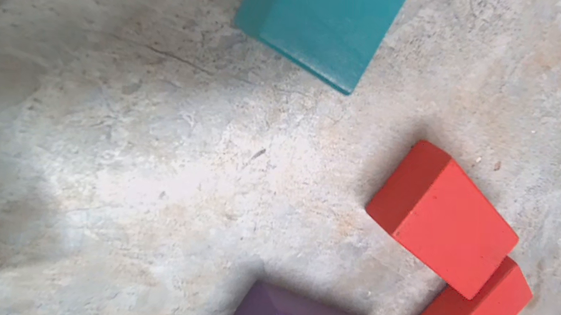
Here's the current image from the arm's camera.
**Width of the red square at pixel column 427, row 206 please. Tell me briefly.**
Around 2.8 centimeters across.

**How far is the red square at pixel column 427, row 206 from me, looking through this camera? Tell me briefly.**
Somewhere near 14.6 centimeters.

